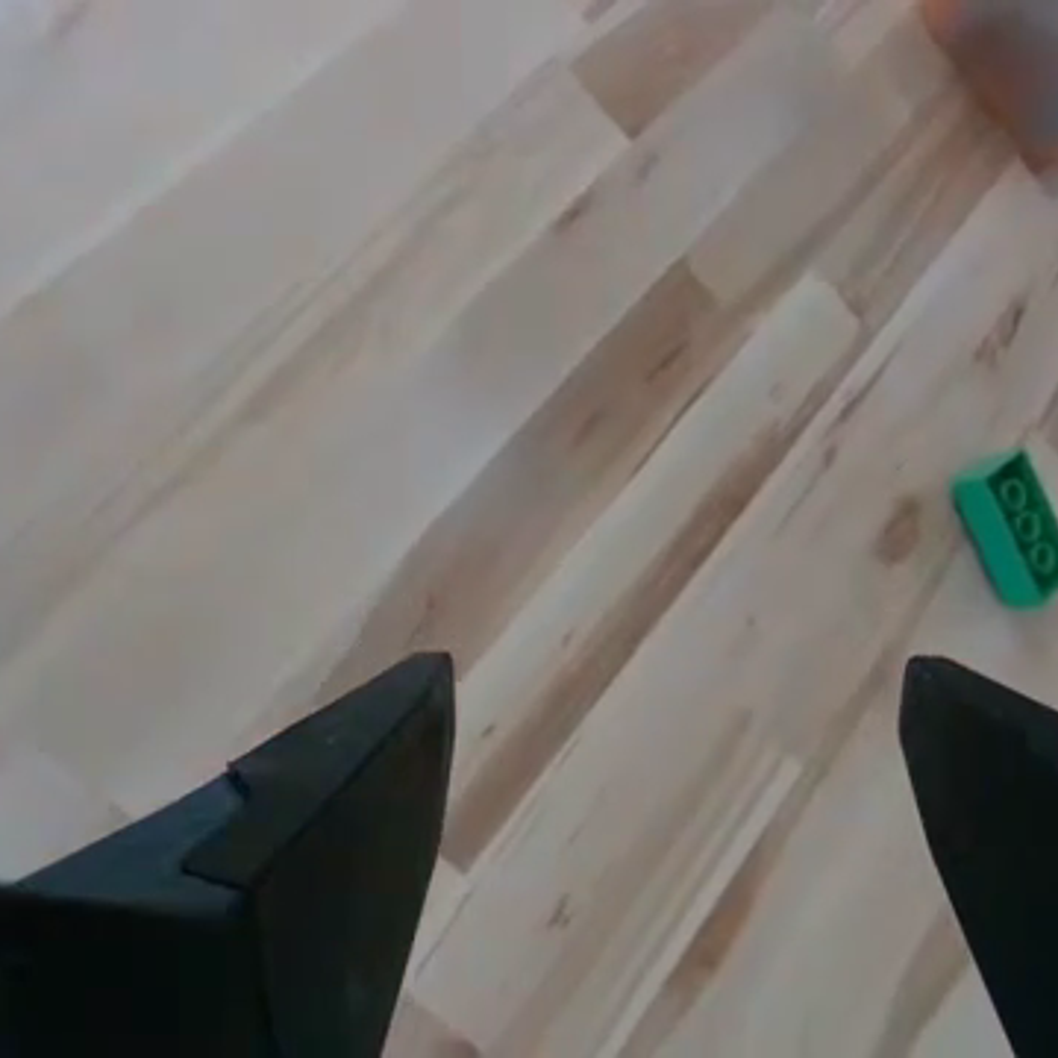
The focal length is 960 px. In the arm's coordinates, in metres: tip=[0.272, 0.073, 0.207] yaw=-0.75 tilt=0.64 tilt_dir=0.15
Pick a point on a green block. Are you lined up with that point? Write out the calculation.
Green block: at (1003, 504)
Where the gripper would land if it went straight down: (353, 683)
Offset right in the image: about 0.274 m
Offset up in the image: about 0.077 m
Image right, in the arm's axes = (cos(yaw), sin(yaw)) = (cos(-0.75), sin(-0.75)) = (0.732, -0.682)
Image up, in the arm's axes = (-sin(yaw), cos(yaw)) = (0.682, 0.732)
Move = offset right * image right + offset up * image up = 0.274 * (0.732, -0.682) + 0.077 * (0.682, 0.732) = (0.253, -0.131) m
New position = tip + move = (0.272, 0.073) + (0.253, -0.131) = (0.525, -0.058) m
Distance to move = sqrt(0.253^2 + (-0.131)^2) = 0.285 m
Lined up (within 0.02 m)? 0.285 >= 0.02, so no
